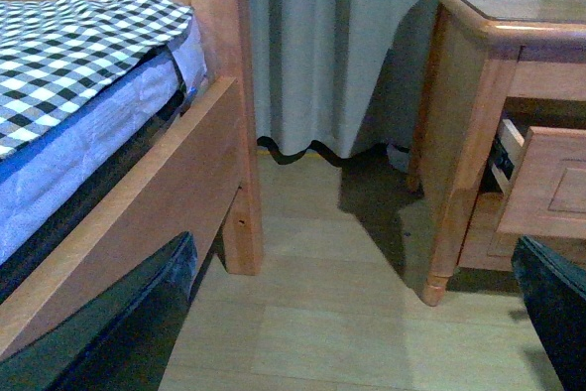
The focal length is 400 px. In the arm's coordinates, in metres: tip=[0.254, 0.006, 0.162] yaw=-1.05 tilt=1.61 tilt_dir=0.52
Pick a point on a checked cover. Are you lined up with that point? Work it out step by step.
Checked cover: pixel (80, 52)
Going straight down, the gripper lands: below the picture
Error right in the picture ~ -0.200 m
Error up in the picture ~ 0.247 m
Picture right, in the arm's axes = (cos(yaw), sin(yaw)) = (cos(-1.05), sin(-1.05)) = (0.498, -0.867)
Picture up, in the arm's axes = (-sin(yaw), cos(yaw)) = (0.867, 0.498)
Move = error right * picture right + error up * picture up = -0.200 * (0.498, -0.867) + 0.247 * (0.867, 0.498) = (0.115, 0.296) m
Goal = tip + move = (0.254, 0.006) + (0.115, 0.296) = (0.369, 0.302) m
Length of the move = sqrt(0.115**2 + 0.296**2) = 0.318 m
Lined up (within 0.02 m)? 0.318 >= 0.02, so no
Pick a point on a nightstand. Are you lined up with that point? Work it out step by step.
Nightstand: pixel (466, 121)
Going straight down, the gripper lands: below the picture
Error right in the picture ~ 0.187 m
Error up in the picture ~ 0.388 m
Picture right, in the arm's axes = (cos(yaw), sin(yaw)) = (cos(-1.05), sin(-1.05)) = (0.498, -0.867)
Picture up, in the arm's axes = (-sin(yaw), cos(yaw)) = (0.867, 0.498)
Move = error right * picture right + error up * picture up = 0.187 * (0.498, -0.867) + 0.388 * (0.867, 0.498) = (0.430, 0.031) m
Goal = tip + move = (0.254, 0.006) + (0.430, 0.031) = (0.684, 0.037) m
Length of the move = sqrt(0.430**2 + 0.031**2) = 0.431 m
Lined up (within 0.02 m)? 0.431 >= 0.02, so no
